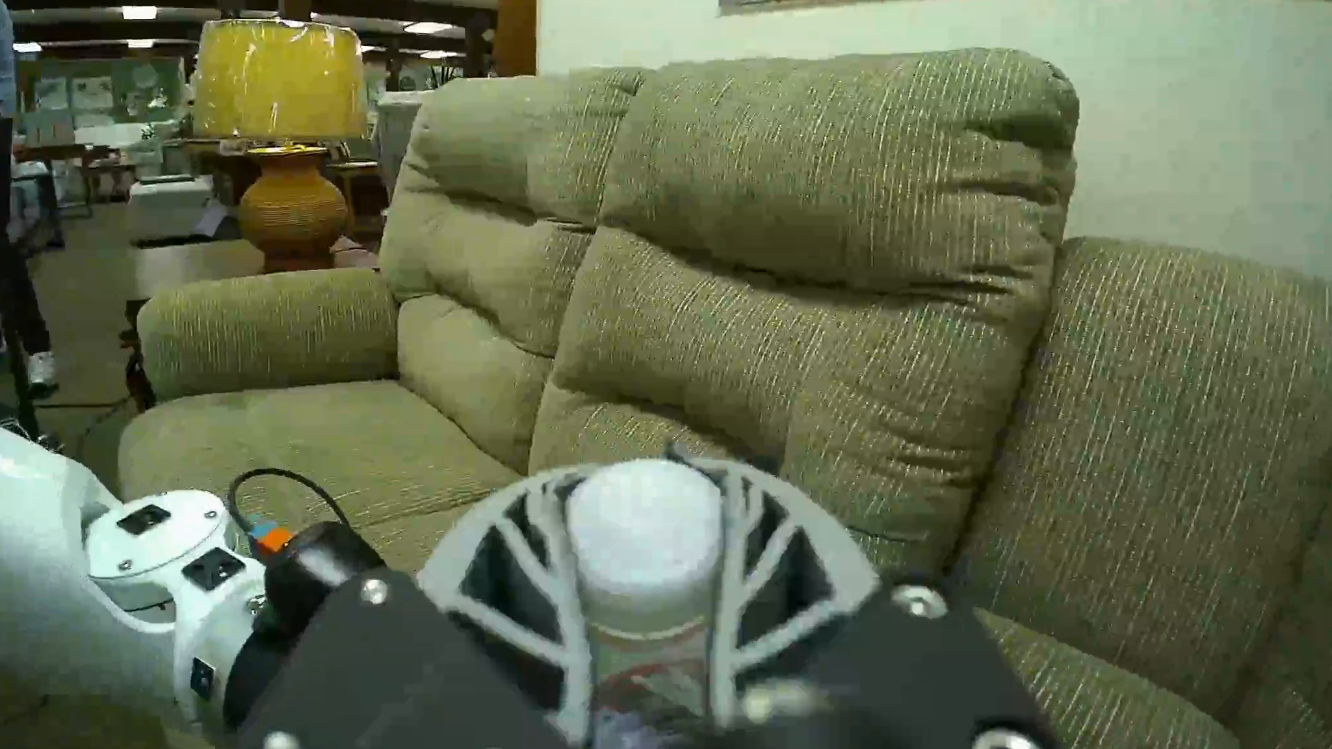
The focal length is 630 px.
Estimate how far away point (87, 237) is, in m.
4.791
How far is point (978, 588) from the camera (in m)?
0.576
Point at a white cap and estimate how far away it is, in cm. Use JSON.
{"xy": [643, 522], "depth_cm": 9.9}
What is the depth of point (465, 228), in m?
1.222
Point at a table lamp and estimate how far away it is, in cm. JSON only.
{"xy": [273, 79], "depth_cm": 133.7}
